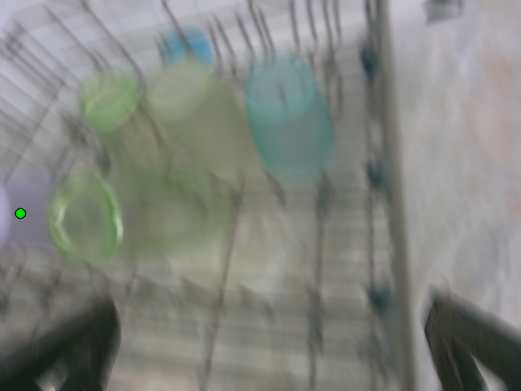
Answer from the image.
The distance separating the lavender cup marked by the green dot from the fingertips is 25.9 centimetres.
